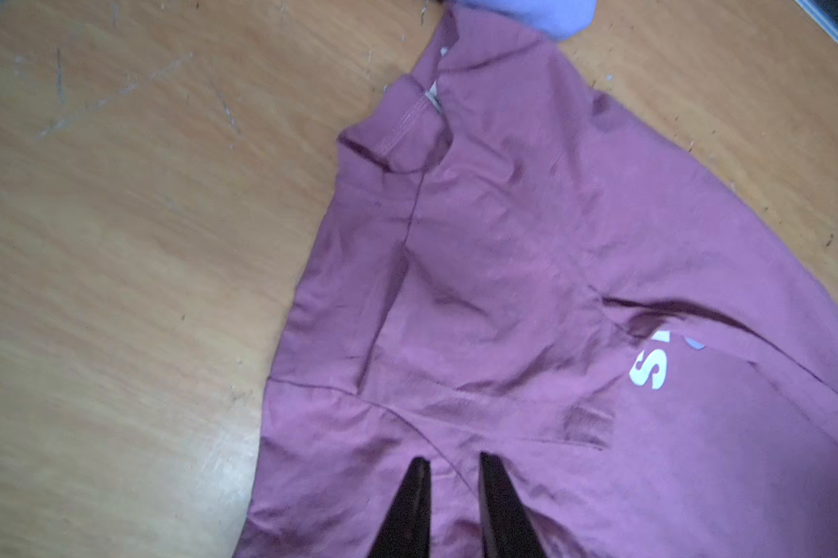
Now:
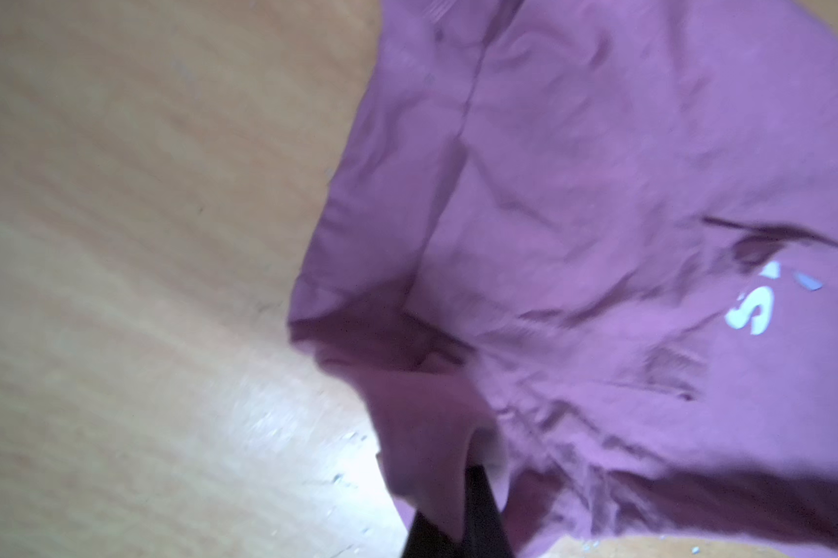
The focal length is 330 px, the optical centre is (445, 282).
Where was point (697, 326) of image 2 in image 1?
[603, 388]
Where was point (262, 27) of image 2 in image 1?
[239, 164]
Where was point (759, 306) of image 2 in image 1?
[656, 365]
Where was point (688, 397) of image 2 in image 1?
[599, 449]
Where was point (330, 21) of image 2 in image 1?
[296, 157]
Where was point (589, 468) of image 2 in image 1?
hidden
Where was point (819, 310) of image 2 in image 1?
[706, 367]
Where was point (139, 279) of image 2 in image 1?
[126, 380]
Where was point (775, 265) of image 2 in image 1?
[665, 333]
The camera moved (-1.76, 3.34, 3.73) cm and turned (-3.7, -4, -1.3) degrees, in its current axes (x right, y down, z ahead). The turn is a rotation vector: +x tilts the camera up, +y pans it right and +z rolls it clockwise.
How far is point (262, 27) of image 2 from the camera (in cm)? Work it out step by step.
Same point in image 1: (239, 164)
Lens distortion: small, but non-square pixels can throw off triangulation
Estimated depth ~ 15.2 cm
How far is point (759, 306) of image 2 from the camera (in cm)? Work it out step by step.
Same point in image 1: (656, 365)
Lens distortion: small
Corrected for the turn = (656, 365) rotated by (3.7, 4, 1.3) degrees = (685, 351)
Disparity in x = 685 - 759 = -74 px
Pixels from centre = 685 - 445 = 240 px
Depth = (focal length * move right - pixels from centre * move ahead) / disparity = (330 * (-1.76) - 240 * 3.73) / (-74) = (-580.8 - 895.2) / (-74) = -1476 / (-74) = 19.9 cm
